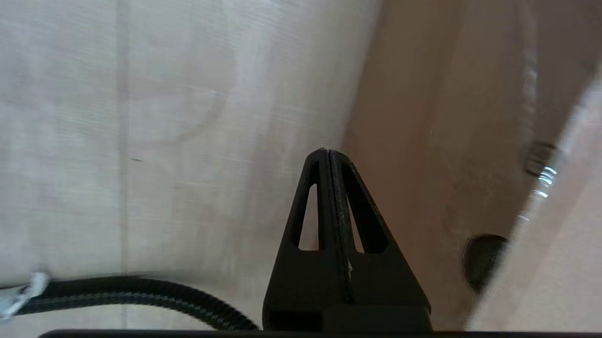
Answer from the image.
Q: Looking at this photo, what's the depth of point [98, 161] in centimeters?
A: 23.3 centimetres
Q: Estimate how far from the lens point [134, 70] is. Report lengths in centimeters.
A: 20.8 centimetres
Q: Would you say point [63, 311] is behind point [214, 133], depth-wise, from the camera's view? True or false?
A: true
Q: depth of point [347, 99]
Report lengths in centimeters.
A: 25.9 centimetres
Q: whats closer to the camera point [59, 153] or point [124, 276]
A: point [59, 153]
